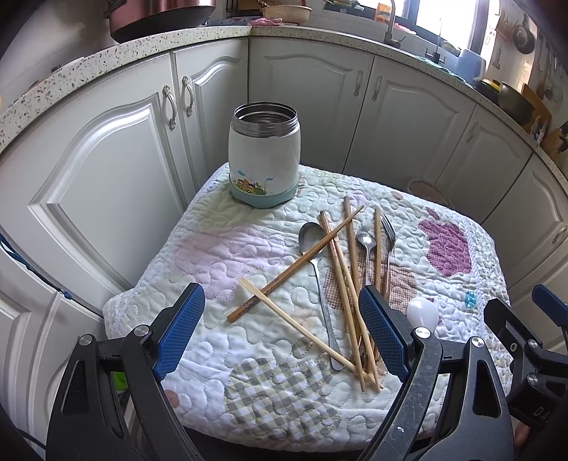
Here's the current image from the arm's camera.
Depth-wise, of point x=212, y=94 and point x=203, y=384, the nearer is point x=203, y=384.
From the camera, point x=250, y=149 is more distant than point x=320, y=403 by 3.3in.
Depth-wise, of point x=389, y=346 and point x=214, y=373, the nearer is point x=389, y=346.
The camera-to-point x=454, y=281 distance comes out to 10.0in.
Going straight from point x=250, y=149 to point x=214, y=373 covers 9.8in.
